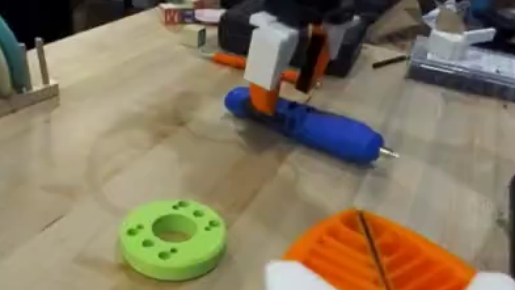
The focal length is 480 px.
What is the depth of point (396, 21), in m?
0.937
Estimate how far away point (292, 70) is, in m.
0.764
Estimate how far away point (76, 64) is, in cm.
70.7
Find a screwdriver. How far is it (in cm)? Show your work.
Pixel: (334, 134)
Edge pixels: (226, 99), (398, 156)
Size in the image = sqrt((398 - 226)^2 + (156 - 99)^2) = 181 px
Physical size: about 22.3 cm
Depth = focal length * physical size / size in the image = 480 * 22.3 / 181 = 59.1 cm
